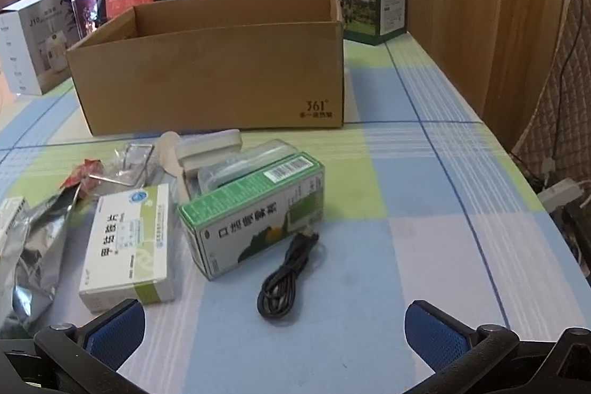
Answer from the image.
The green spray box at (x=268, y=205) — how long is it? ~11.8 cm
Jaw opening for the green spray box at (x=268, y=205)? ~5.9 cm
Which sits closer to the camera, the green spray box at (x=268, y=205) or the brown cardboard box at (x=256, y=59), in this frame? the green spray box
